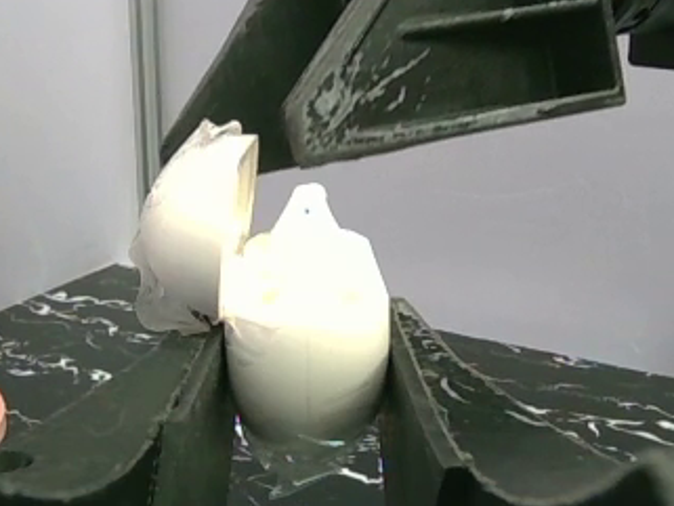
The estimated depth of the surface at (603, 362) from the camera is 80 cm.
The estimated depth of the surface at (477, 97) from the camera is 18 cm.
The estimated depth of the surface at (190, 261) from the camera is 12 cm.
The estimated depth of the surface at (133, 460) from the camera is 7 cm.
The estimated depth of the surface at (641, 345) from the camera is 84 cm.
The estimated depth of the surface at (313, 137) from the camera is 16 cm.
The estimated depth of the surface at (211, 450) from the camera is 9 cm.
